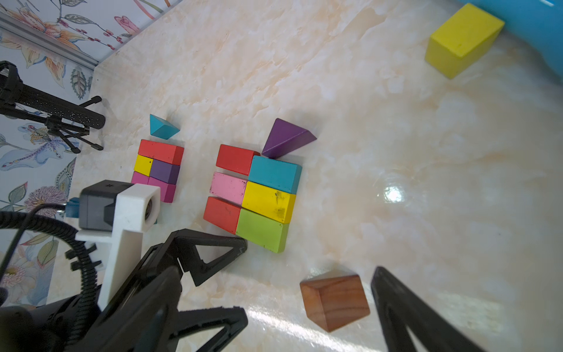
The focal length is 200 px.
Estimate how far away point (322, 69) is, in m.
0.230
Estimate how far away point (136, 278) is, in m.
0.169
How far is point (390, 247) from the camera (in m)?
0.171
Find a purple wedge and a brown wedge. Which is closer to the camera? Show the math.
Purple wedge: pixel (287, 138), depth ~ 20.4 cm
Brown wedge: pixel (335, 298), depth ~ 16.5 cm
Compare the depths: 16.5 < 20.4
Answer: brown wedge
